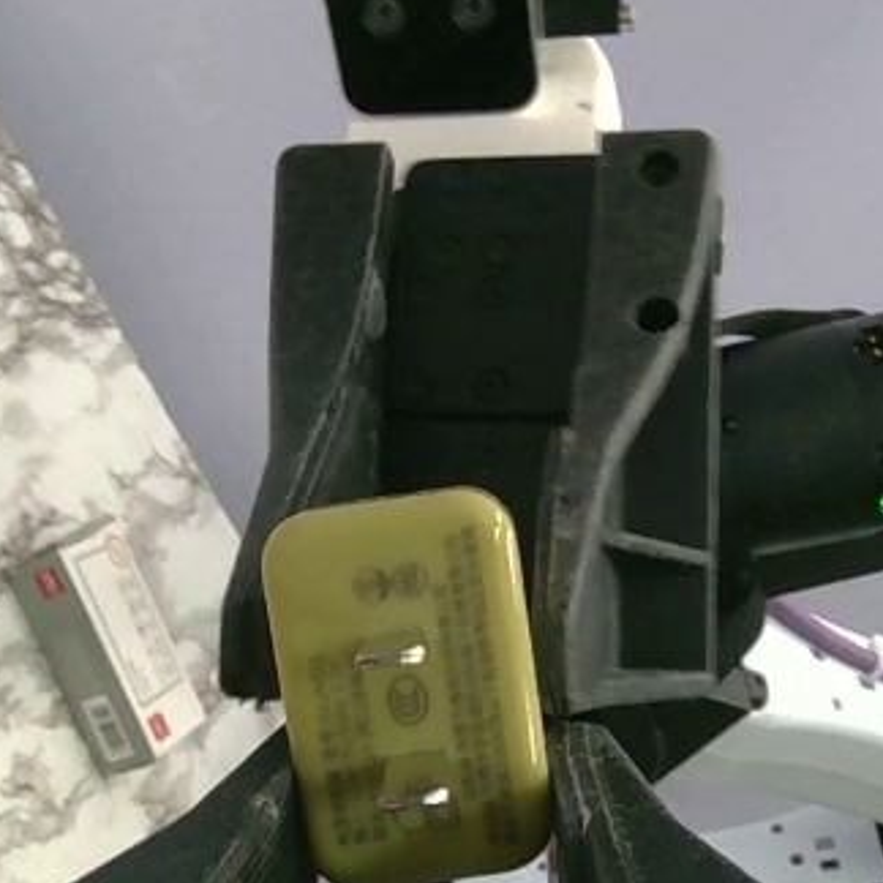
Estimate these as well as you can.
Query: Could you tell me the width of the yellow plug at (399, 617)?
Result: About 2.6 centimeters
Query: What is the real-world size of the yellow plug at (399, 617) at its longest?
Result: About 4.0 centimeters
